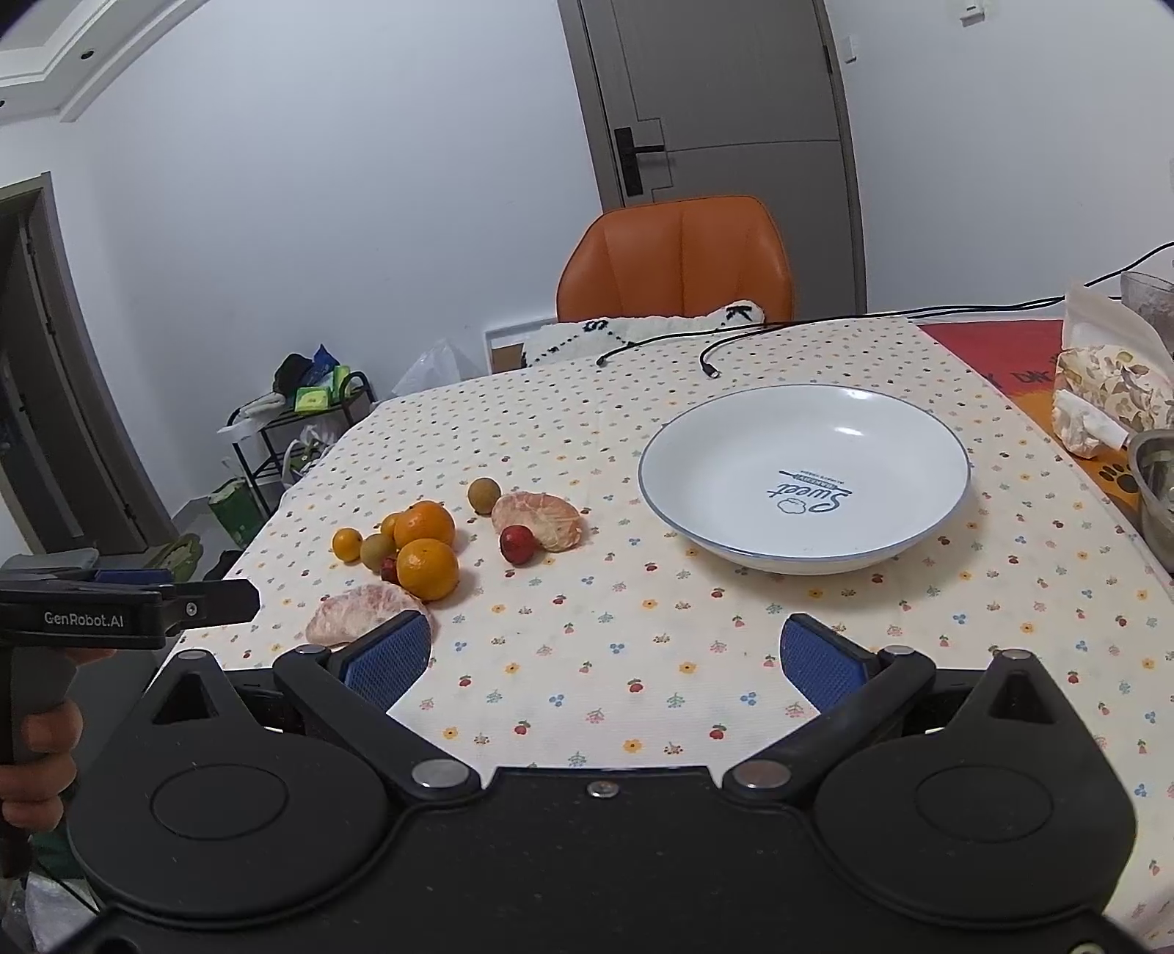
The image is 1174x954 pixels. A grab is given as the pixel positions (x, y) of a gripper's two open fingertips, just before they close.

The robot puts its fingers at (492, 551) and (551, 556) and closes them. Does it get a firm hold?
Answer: Yes

